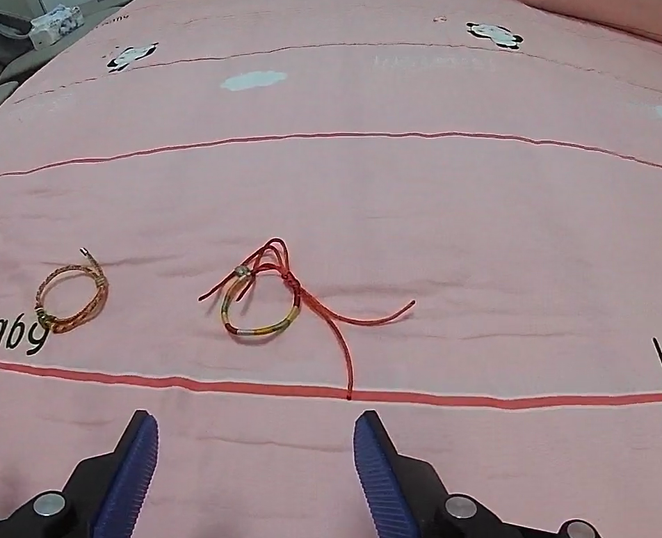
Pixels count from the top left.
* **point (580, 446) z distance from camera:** 17.9 centimeters
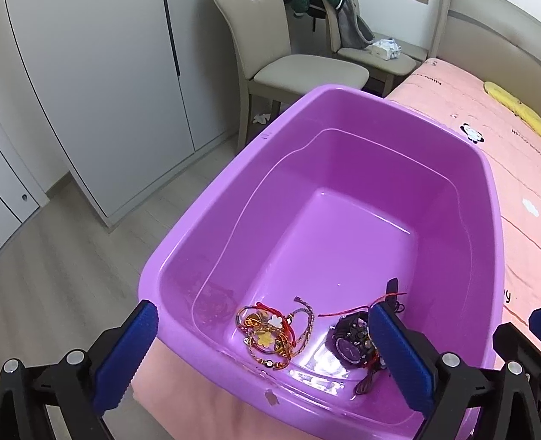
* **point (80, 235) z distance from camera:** 98.9 centimeters
